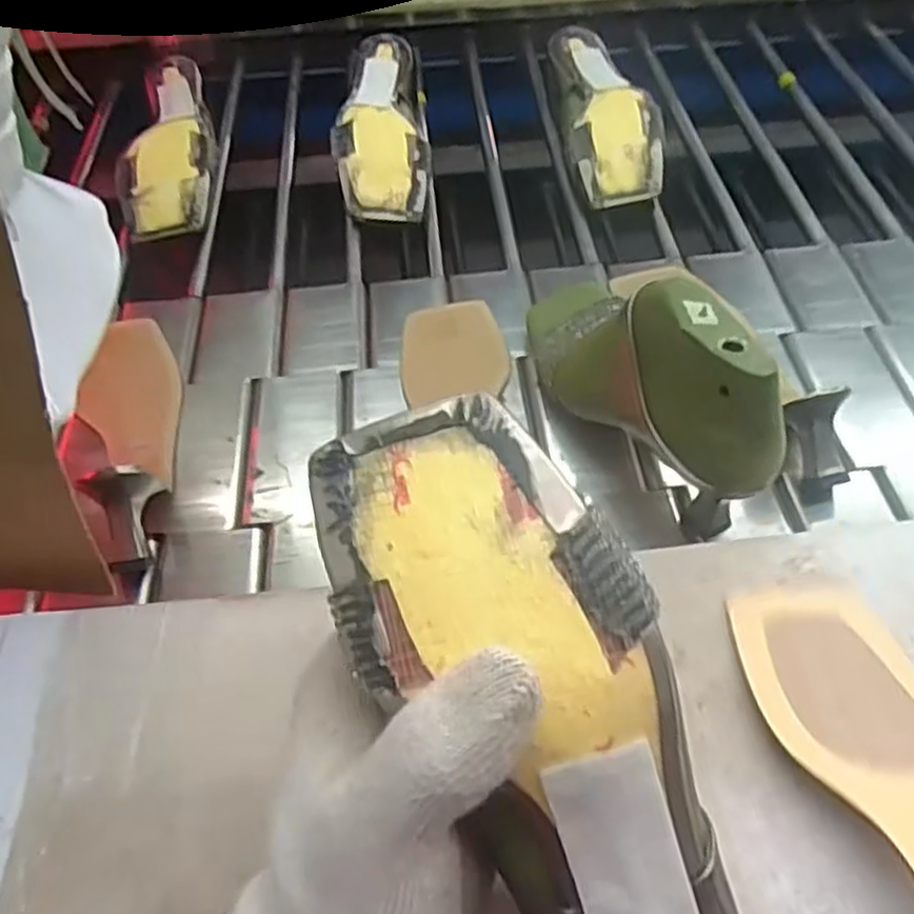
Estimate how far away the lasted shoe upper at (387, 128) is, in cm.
71.2
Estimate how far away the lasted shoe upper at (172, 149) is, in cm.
70.6
